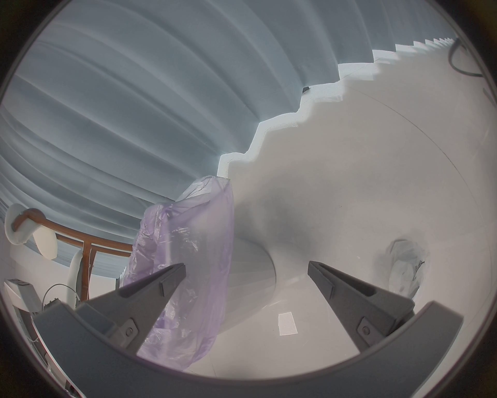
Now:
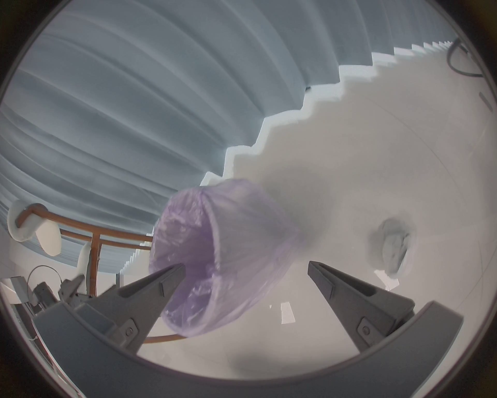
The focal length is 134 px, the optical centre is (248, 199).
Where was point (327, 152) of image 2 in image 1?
[328, 158]
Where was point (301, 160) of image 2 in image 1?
[298, 167]
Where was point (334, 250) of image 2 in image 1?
hidden
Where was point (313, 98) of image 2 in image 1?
[311, 99]
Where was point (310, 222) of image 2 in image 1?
[307, 239]
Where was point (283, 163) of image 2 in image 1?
[278, 171]
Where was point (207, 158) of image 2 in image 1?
[199, 166]
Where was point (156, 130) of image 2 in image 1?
[143, 137]
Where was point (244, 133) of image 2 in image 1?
[237, 139]
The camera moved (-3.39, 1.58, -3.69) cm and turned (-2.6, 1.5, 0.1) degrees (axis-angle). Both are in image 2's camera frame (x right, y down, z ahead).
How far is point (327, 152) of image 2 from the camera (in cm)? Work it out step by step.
In image 1: (328, 158)
Lens distortion: too large to triangulate
Estimated depth ≈ 31.8 cm
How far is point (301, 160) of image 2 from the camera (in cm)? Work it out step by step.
In image 1: (298, 167)
Lens distortion: small
With the camera's turn undone = (298, 167) rotated by (2.6, -1.5, -0.1) degrees = (295, 161)
Shift in x = 295 − 301 = -6 px, too small to triangulate
Estimated depth ≈ 36.1 cm
